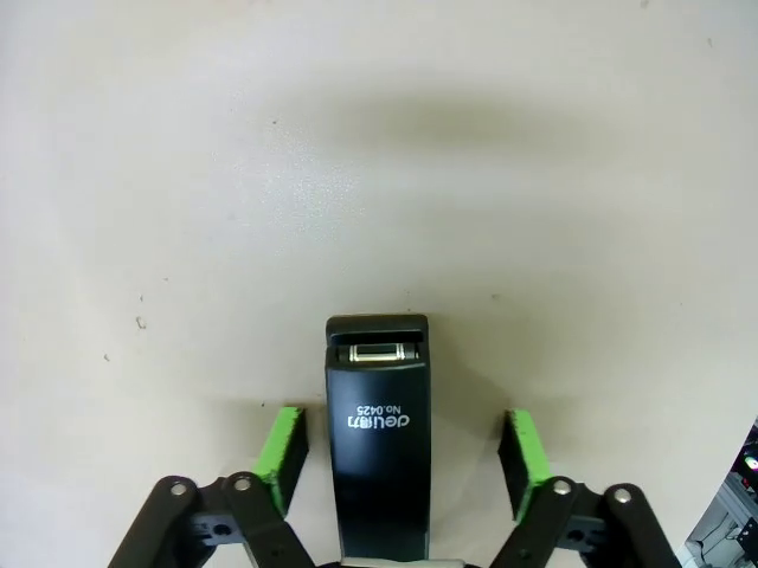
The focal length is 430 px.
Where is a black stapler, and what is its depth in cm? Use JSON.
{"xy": [379, 404], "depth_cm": 11.0}
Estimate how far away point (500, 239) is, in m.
0.133
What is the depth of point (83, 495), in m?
0.174
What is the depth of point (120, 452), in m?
0.162
